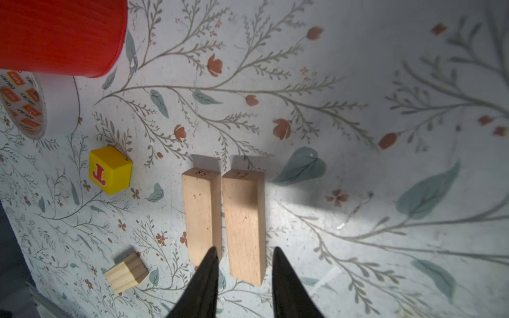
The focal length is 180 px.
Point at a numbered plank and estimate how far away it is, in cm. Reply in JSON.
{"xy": [242, 183], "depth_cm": 11.0}
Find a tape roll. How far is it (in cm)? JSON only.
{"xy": [46, 105], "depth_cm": 15.4}
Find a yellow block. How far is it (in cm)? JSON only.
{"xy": [110, 168], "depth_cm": 15.0}
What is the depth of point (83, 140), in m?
0.19
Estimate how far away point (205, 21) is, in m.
0.11
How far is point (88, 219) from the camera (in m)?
0.23
